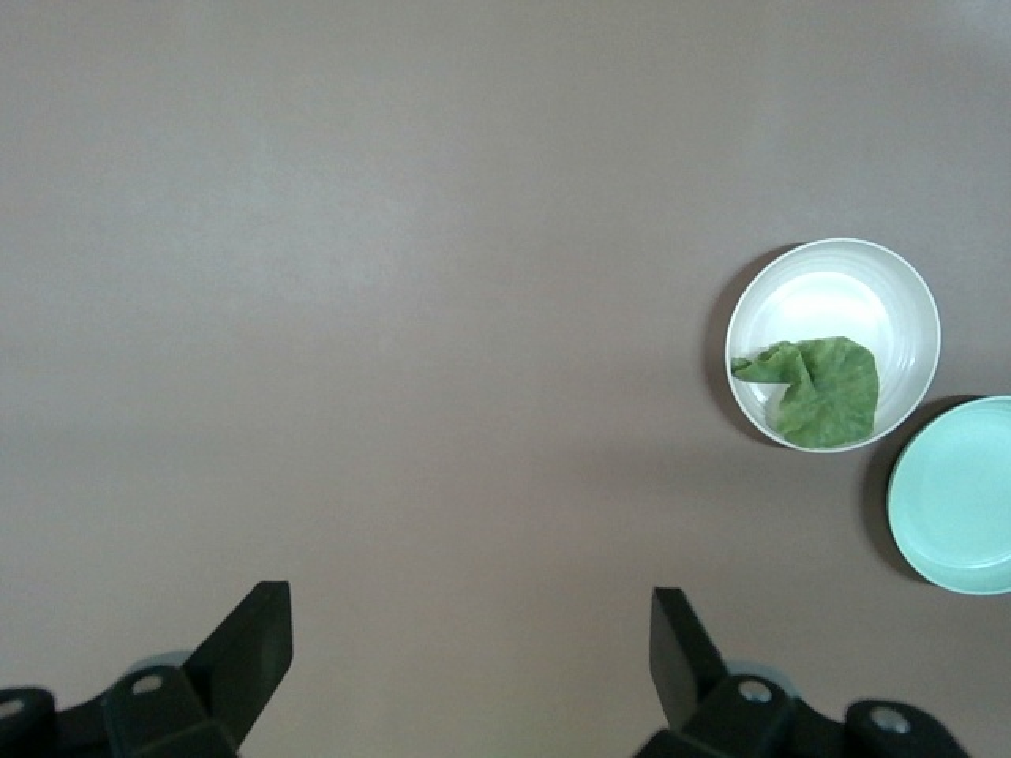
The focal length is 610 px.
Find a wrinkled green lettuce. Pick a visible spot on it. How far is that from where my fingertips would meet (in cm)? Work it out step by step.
Where the fingertips would meet: pixel (472, 617), depth ≈ 16.4 cm
Wrinkled green lettuce: pixel (830, 401), depth ≈ 57.0 cm
Ahead = object depth - fingertip depth = 57.0 - 16.4 = 40.6 cm
Right of the fingertips ≈ 30.9 cm
Down from the fingertips ≈ -4.7 cm
Total distance = sqrt(ahead^2 + right^2 + down^2) = sqrt(40.6^2 + 30.9^2 + (-4.7)^2) = 51.2 cm
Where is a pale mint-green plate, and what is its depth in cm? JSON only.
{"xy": [950, 490], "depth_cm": 59.9}
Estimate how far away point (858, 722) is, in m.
0.095
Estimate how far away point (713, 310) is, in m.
0.579
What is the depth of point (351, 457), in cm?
59.9
